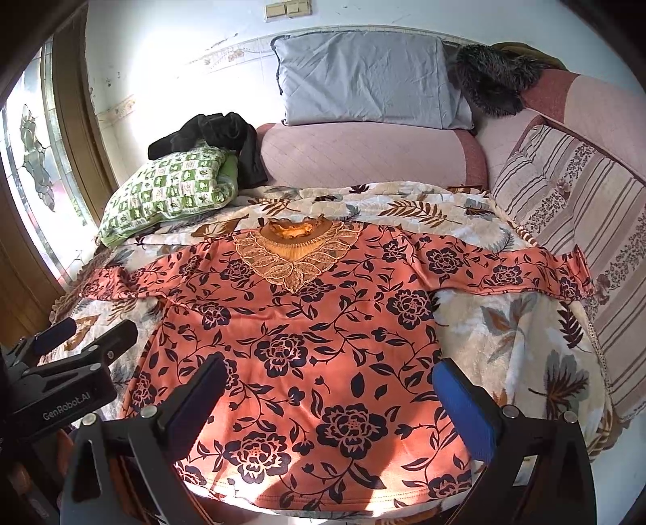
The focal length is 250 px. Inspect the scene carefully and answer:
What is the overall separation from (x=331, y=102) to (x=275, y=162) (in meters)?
0.269

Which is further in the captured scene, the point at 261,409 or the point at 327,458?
the point at 261,409

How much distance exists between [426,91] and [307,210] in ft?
1.863

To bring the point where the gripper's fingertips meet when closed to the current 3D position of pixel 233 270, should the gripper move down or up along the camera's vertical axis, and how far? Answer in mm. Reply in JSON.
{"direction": "up", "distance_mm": 63}

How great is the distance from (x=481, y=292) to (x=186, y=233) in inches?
26.84

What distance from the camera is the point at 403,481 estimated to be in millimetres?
200

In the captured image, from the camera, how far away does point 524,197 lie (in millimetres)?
471

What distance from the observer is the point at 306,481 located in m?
0.205

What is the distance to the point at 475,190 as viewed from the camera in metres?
0.617

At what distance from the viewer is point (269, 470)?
0.695 feet

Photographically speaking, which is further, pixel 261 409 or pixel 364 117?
pixel 364 117

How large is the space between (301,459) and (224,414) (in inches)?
4.48

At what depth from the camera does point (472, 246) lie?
46.5 centimetres

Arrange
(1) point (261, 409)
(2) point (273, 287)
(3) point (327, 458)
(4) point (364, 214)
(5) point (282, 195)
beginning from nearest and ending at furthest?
(3) point (327, 458), (1) point (261, 409), (2) point (273, 287), (4) point (364, 214), (5) point (282, 195)

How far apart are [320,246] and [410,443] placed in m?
0.388

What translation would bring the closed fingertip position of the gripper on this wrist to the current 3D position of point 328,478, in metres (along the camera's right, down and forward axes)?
(0.000, 0.173, 0.078)

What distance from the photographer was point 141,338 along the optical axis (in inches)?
13.93

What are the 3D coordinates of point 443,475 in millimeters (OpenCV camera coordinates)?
(131, 215, 195)

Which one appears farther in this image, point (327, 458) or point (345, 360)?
point (345, 360)

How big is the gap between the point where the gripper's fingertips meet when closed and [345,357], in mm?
200

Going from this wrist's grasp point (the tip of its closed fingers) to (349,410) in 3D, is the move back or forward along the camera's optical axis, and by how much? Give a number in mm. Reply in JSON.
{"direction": "forward", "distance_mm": 137}

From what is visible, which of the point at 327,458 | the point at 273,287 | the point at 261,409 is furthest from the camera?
the point at 273,287

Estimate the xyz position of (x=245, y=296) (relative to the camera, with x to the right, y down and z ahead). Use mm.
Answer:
(-144, 22, 419)

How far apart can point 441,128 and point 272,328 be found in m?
0.773

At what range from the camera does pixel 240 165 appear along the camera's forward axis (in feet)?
2.189

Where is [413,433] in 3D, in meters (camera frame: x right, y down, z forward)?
(0.099, 0.173, 0.237)

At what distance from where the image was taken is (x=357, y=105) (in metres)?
0.621
